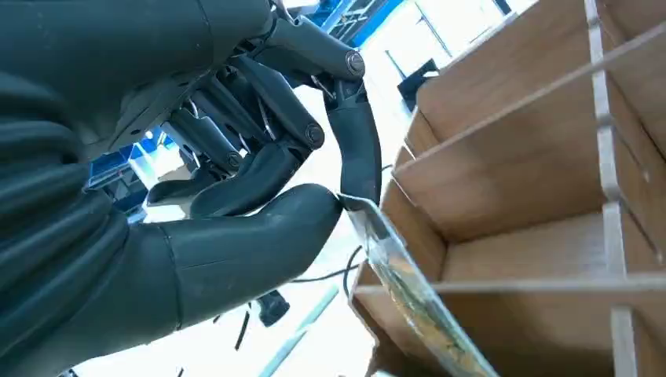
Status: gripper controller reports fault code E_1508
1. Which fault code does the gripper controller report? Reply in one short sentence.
The gripper controller reports fault code E_1508.
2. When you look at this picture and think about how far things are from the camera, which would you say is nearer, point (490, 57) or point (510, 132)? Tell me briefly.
Looks like point (510, 132).
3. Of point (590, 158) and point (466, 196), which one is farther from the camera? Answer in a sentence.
Point (466, 196) sits farther back.
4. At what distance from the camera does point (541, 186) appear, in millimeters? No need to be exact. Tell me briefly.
Approximately 139 mm.
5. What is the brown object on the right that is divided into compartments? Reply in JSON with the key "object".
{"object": "divided box"}
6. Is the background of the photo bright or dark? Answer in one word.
Bright
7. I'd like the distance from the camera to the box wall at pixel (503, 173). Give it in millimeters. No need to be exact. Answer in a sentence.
That's 143 mm.
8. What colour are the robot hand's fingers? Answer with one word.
Black
